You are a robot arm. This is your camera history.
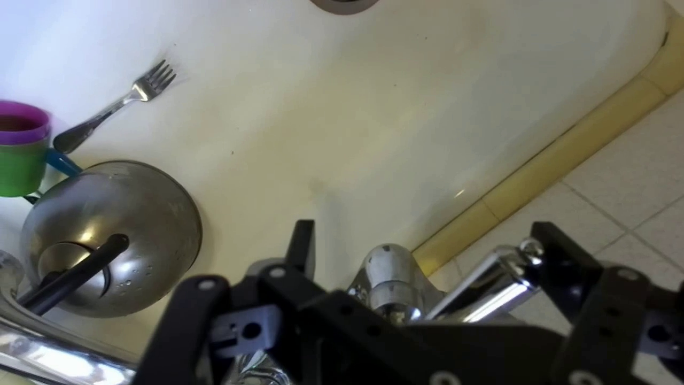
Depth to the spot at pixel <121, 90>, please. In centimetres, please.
48.7 cm.

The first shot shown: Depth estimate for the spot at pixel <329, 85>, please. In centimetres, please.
47.4 cm.

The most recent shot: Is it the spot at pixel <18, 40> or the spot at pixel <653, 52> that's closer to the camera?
The spot at pixel <653, 52>.

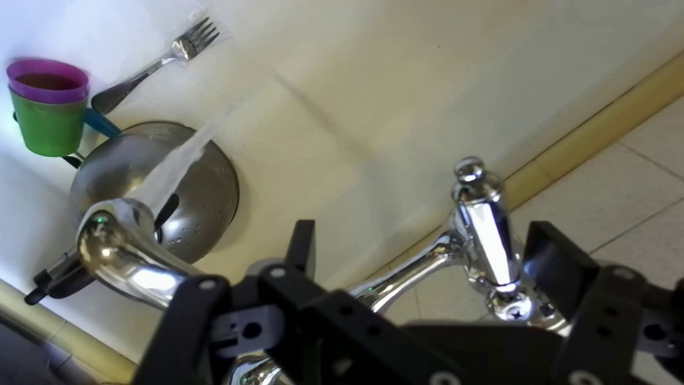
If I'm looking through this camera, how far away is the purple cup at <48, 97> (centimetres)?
45.1 cm.

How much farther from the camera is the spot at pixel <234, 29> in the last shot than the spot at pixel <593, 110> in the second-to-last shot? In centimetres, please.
14.7 cm.

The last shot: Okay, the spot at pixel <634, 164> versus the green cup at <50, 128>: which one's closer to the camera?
The spot at pixel <634, 164>.

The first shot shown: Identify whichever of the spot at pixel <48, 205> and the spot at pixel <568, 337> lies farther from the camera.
The spot at pixel <48, 205>.

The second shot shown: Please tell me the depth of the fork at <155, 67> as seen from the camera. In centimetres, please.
48.8 cm.

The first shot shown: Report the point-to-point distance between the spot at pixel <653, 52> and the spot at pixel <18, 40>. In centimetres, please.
64.6 cm.

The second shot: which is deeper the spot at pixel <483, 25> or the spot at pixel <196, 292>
The spot at pixel <483, 25>.

